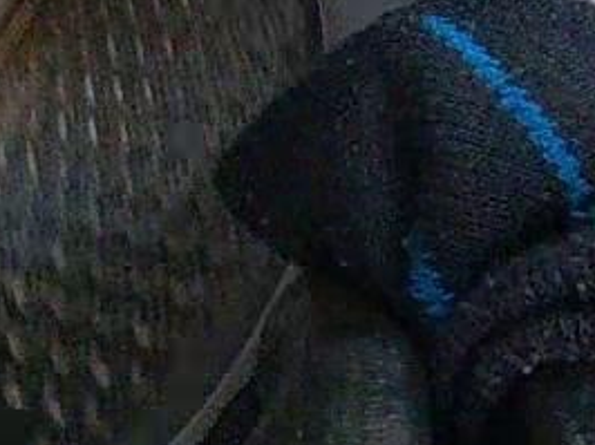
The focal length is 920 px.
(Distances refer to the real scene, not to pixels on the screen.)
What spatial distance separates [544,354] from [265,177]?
3.3cm

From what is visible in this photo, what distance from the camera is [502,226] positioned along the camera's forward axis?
6.8cm

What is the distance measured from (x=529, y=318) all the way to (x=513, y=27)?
0.076 ft

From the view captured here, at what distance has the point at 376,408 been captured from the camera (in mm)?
62

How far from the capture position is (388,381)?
0.07 meters

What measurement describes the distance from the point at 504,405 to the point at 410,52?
0.095 ft

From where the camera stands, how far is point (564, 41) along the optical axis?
0.228 feet

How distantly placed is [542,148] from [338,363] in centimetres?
2.2

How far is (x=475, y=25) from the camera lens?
7.2 cm

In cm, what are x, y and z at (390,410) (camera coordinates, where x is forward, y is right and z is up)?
(6.3, 0.7, -1.3)

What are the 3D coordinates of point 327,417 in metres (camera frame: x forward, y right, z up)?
(0.062, 0.002, -0.013)

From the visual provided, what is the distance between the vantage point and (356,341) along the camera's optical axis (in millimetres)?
69

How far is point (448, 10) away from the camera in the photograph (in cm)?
7.4

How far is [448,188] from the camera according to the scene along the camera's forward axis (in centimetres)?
7.0

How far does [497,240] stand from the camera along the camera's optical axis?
0.07 m

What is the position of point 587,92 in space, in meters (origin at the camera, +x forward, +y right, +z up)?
(0.067, 0.022, 0.010)
